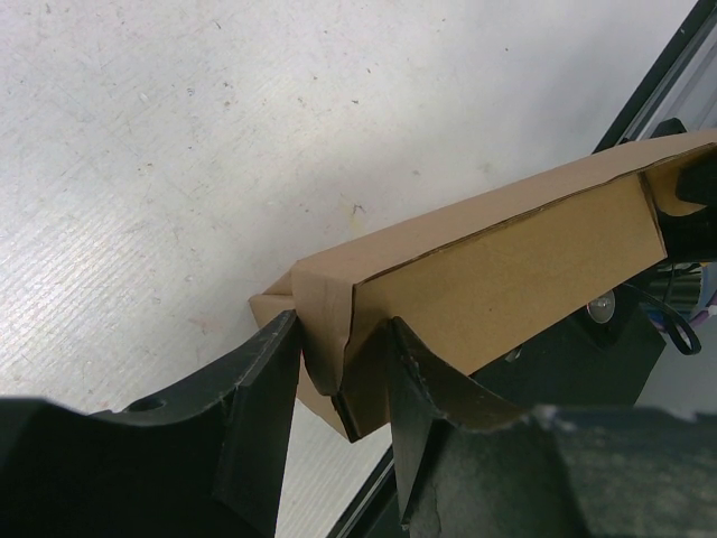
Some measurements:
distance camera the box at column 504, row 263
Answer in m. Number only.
0.166

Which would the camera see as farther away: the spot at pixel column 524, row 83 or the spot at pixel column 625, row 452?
spot at pixel column 524, row 83

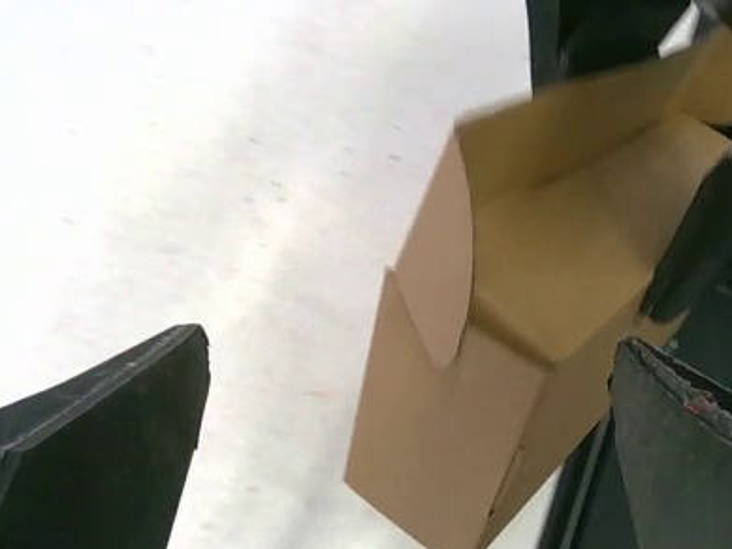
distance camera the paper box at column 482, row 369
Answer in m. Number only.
0.189

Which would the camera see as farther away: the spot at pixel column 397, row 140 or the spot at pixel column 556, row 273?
spot at pixel column 397, row 140

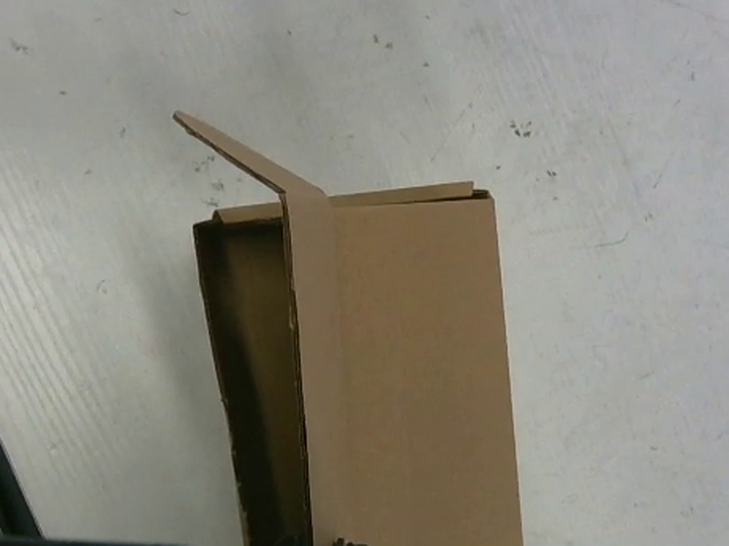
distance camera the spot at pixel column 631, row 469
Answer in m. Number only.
0.305

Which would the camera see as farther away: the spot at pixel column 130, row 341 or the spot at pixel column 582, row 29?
spot at pixel column 582, row 29

